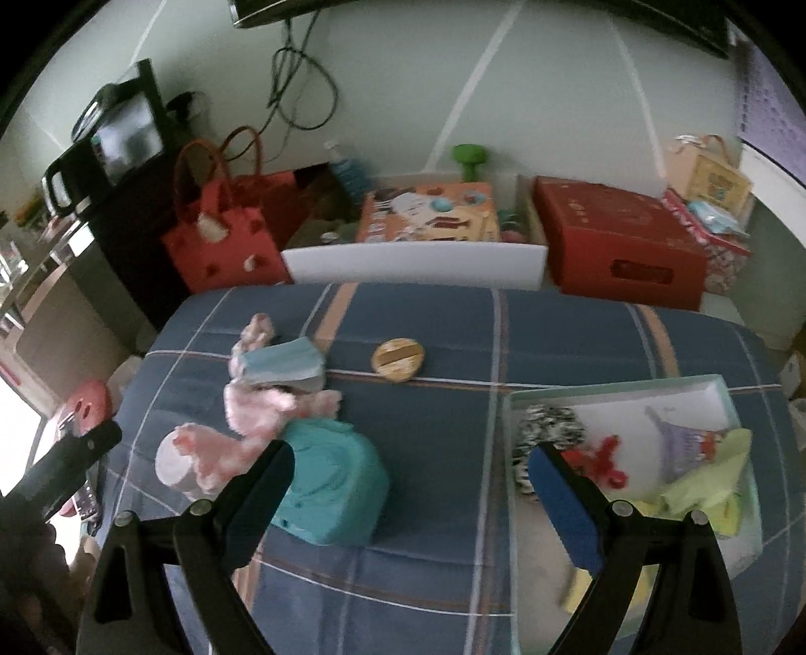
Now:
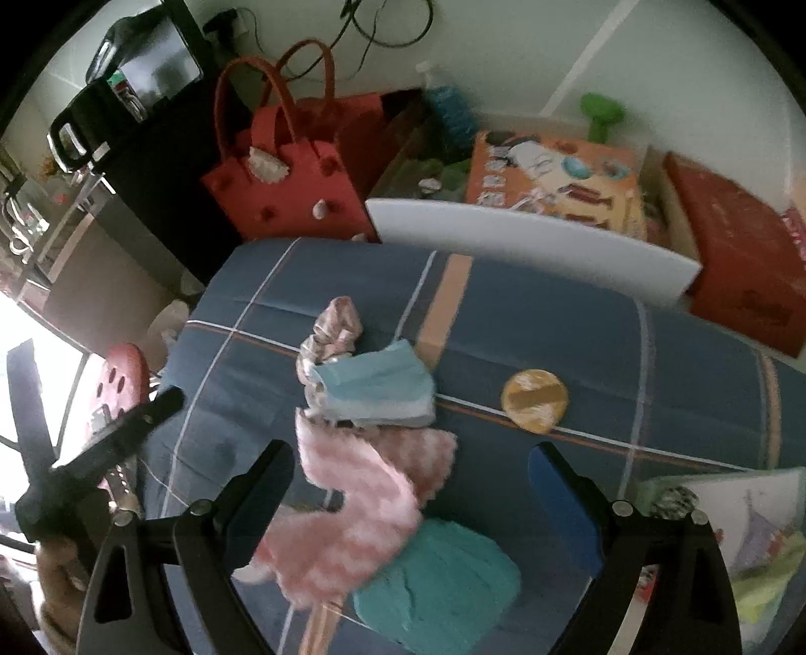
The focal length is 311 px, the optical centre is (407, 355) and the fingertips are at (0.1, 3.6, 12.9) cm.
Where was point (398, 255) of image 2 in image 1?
[305, 287]
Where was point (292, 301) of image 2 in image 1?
[228, 326]
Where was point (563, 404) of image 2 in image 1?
[420, 357]
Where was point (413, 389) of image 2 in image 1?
[309, 362]
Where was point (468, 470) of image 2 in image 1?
[350, 414]
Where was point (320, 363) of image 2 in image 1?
[244, 354]
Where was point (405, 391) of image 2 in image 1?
[303, 364]
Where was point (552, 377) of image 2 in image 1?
[410, 341]
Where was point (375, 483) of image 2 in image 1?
[276, 417]
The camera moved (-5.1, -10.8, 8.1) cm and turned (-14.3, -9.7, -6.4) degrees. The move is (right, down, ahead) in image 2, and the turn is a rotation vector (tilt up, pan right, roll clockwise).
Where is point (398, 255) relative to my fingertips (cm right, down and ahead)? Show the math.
Match in image 1: (305, 287)
Lens distortion: small
Corrected for the turn = (305, 287) rotated by (14.3, 9.7, 6.4) degrees = (367, 195)
Disparity in y = 195 - 255 = -60 px
Pixels from centre = 195 - 355 = -160 px
Depth = (focal length * move down - pixels from centre * move ahead) / disparity = (311 * (-10.8) - (-160) * 8.1) / (-60) = (-3358.8 - (-1296)) / (-60) = -2062.8 / (-60) = 34.4 cm
Right of the camera: about -1.0 cm
Down from the camera: about -11.5 cm
From the fingertips = (right, down, depth) - fingertips = (-1.0, -11.5, 34.4) - (0.1, 3.6, 12.9) = (-1.1, -15.1, 21.5) cm
Between the fingers? no
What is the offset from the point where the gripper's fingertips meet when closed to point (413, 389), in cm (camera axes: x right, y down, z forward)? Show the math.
Match in image 1: (309, 362)
Lens distortion: small
Corrected for the turn = (309, 362) rotated by (14.3, 9.7, 6.4) degrees = (367, 276)
Disparity in y = 276 - 389 = -113 px
Pixels from centre = 276 - 355 = -79 px
Depth = (focal length * move down - pixels from centre * move ahead) / disparity = (311 * (-10.8) - (-79) * 8.1) / (-113) = (-3358.8 - (-639.9)) / (-113) = -2718.9 / (-113) = 24.1 cm
Right of the camera = (x - centre x) * depth / focal length = (413 - 407) * 24.1 / 311 = 0.5 cm
Down from the camera = (y - centre y) * depth / focal length = (389 - 355) * 24.1 / 311 = 2.6 cm
From the fingertips = (right, down, depth) - fingertips = (0.5, 2.6, 24.1) - (0.1, 3.6, 12.9) = (0.4, -1.0, 11.2) cm
Between the fingers? no
